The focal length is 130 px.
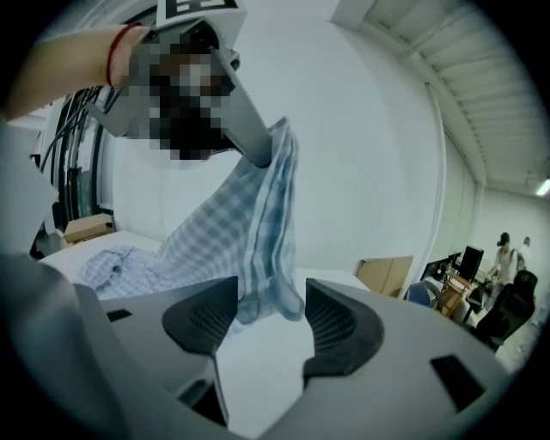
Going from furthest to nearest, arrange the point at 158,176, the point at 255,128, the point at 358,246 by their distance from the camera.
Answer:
the point at 358,246 > the point at 158,176 > the point at 255,128

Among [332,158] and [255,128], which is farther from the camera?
[332,158]

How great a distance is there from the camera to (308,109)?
0.472 metres

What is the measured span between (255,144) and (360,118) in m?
0.758

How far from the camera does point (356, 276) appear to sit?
648mm

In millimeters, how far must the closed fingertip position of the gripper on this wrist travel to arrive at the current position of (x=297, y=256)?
527

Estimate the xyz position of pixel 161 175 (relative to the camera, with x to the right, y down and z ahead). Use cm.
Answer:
(-51.4, -18.9, 47.8)

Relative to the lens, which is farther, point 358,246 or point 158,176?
point 358,246

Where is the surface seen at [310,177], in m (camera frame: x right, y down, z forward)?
(0.165, -0.169, 0.535)

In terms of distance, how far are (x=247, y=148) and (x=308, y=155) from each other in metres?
0.499

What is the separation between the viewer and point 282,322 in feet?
0.732

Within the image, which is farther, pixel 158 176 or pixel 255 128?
pixel 158 176

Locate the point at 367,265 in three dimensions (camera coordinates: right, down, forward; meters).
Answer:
(0.554, 0.284, 0.635)

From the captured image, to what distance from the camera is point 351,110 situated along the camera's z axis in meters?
0.483

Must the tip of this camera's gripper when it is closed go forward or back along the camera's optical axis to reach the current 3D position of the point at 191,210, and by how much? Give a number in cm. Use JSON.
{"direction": "forward", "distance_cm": 41.0}

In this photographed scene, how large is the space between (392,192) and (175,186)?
44.67 inches

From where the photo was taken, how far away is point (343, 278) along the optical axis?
40.2 cm

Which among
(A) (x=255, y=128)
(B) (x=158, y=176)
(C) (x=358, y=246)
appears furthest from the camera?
(C) (x=358, y=246)

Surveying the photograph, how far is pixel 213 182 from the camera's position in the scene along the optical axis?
1.653ft

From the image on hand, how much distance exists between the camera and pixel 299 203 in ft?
1.811

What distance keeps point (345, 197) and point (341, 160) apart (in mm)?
175

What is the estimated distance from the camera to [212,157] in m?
0.485

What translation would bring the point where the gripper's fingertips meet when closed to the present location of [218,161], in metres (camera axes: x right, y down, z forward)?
(-0.214, -0.281, 0.383)

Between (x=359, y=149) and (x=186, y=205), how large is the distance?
2.811ft

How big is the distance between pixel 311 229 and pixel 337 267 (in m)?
0.281

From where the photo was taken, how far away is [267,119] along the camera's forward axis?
1.544 ft

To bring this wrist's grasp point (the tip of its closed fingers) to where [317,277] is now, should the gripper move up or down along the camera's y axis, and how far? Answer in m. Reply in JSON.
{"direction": "down", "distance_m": 0.154}
